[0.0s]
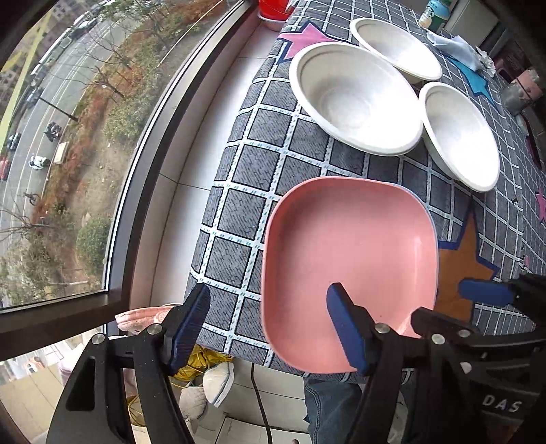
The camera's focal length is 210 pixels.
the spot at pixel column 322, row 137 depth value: 182 mm
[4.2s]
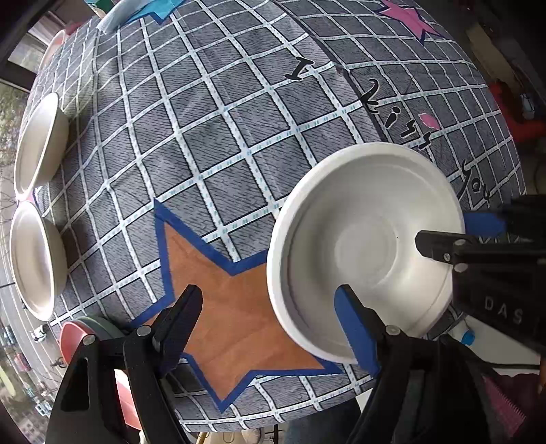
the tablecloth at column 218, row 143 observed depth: 135 mm
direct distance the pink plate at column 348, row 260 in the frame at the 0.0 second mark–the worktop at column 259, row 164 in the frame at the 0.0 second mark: 113 mm
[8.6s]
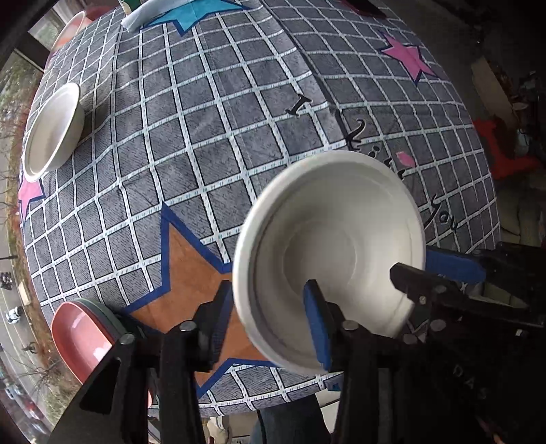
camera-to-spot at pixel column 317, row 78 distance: 175 mm
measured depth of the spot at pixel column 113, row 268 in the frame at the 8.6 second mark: 164 mm
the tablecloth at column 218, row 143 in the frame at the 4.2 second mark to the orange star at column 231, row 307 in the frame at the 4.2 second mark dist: 116 mm
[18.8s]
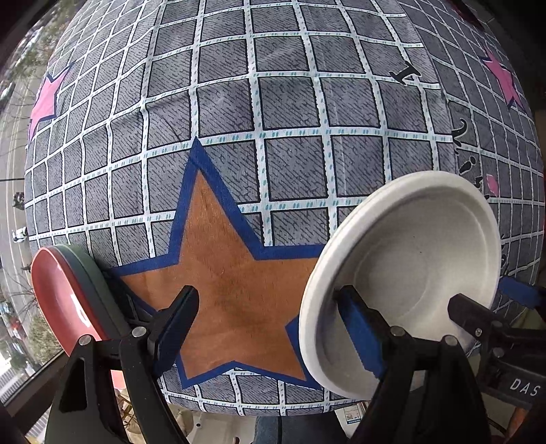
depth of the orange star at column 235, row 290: 159 mm
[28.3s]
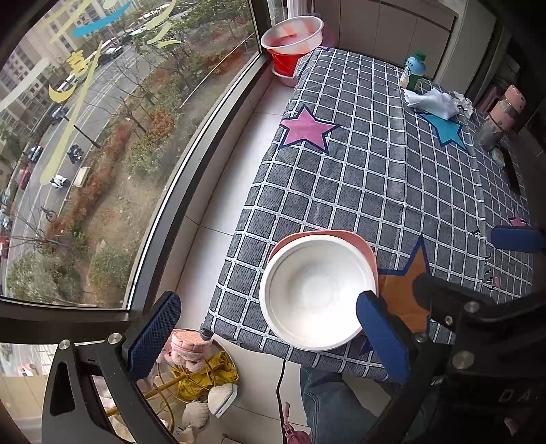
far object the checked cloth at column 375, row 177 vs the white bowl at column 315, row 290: The checked cloth
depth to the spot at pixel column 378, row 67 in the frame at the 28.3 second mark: 376 mm
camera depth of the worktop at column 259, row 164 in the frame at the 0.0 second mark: 182 mm
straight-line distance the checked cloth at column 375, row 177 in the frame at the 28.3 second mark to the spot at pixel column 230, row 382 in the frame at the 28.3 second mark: 817 mm
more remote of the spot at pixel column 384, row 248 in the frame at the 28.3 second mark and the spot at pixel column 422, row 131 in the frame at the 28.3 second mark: The spot at pixel column 422, row 131 in the frame at the 28.3 second mark
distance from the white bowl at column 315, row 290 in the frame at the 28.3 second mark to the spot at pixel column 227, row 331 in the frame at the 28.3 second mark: 134 mm
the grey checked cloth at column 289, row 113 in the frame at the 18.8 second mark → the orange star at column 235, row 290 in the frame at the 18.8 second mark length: 141 mm
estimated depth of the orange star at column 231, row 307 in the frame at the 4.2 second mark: 142 mm
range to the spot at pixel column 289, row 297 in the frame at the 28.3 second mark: 247 mm
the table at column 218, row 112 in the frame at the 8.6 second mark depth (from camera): 169 mm
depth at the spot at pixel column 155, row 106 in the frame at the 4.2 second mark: 133 mm
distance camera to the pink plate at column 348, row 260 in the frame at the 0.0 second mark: 163 mm
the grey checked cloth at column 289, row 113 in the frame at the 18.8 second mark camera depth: 135 mm
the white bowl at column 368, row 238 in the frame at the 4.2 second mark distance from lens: 133 mm
